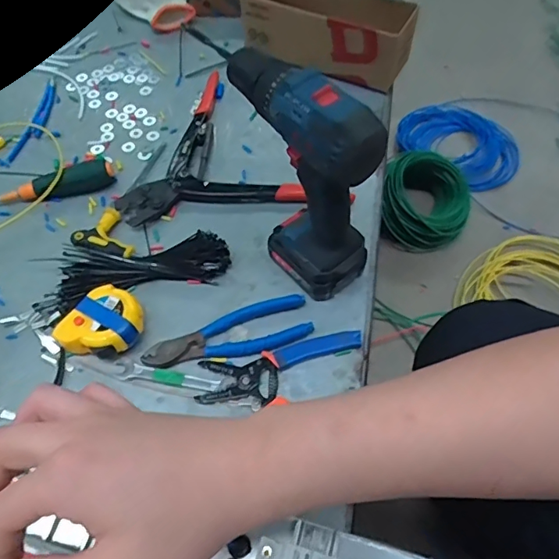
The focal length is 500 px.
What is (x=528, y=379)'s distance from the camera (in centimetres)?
27.5

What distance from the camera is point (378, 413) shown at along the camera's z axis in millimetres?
264

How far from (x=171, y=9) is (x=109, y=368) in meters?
0.588

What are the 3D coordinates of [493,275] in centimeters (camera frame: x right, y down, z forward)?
(45.9, -0.9, 107.3)

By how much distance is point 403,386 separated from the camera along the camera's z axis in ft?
0.928

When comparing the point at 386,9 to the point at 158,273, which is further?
the point at 386,9

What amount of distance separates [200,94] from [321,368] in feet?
1.421

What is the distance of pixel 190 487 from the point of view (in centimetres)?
23.8

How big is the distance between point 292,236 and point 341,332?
10.6 cm

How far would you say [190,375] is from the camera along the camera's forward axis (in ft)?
1.568

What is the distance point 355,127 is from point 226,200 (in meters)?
0.281

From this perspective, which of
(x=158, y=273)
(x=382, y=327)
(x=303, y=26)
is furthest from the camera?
(x=382, y=327)

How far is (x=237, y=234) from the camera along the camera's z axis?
1.896ft

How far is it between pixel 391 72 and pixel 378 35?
5.4cm

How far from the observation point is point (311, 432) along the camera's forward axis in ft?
0.849

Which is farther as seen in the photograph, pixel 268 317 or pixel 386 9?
pixel 386 9

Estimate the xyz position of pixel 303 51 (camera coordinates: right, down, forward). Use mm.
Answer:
(33, -318, 701)

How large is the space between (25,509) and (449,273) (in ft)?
3.192

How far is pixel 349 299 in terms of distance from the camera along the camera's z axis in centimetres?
51.9

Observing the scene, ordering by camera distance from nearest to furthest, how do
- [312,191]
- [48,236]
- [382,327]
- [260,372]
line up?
[312,191]
[260,372]
[48,236]
[382,327]

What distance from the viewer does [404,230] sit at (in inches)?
42.66

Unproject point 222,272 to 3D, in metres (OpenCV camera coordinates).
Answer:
(-0.062, -0.008, 0.539)

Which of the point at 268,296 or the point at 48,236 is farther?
the point at 48,236
